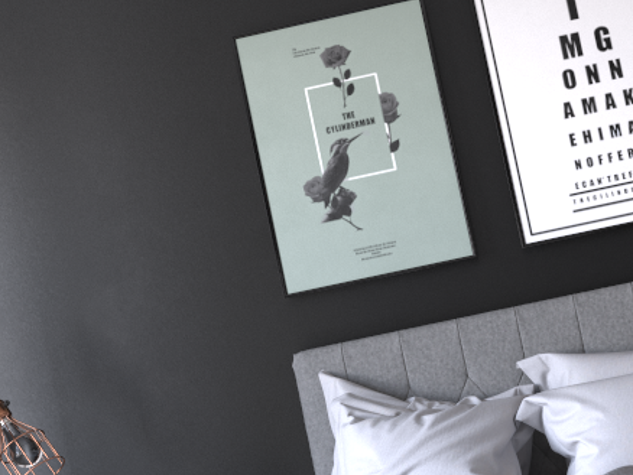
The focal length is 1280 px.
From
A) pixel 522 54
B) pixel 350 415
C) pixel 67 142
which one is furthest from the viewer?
pixel 67 142

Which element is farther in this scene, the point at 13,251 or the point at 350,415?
the point at 13,251

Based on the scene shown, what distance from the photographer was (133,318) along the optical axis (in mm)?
5298

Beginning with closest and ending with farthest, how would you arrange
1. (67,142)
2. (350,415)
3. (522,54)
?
(350,415) → (522,54) → (67,142)

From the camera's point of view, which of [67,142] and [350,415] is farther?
[67,142]

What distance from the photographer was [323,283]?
5.13 meters

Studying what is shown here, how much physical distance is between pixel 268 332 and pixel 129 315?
57 centimetres

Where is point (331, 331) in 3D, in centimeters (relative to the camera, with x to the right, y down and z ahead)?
(6, 38, 517)

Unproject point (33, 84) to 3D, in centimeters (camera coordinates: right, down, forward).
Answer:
(-115, -63, 540)

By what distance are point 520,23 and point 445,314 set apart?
119 centimetres

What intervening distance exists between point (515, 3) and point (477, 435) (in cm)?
175

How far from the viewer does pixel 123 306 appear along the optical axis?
5.31 meters

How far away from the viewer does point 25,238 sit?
5379 mm

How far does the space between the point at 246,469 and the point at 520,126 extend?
5.79ft

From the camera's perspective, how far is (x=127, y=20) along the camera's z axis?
535 centimetres

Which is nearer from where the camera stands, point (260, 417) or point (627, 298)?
point (627, 298)

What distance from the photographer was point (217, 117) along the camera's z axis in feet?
17.3

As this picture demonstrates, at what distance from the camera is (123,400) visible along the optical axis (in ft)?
17.4

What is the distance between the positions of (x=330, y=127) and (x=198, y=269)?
30.9 inches

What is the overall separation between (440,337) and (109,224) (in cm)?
144

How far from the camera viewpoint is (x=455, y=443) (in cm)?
439

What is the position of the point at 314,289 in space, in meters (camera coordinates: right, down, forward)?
(-0.01, 0.21, 5.13)

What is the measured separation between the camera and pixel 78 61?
5.37m
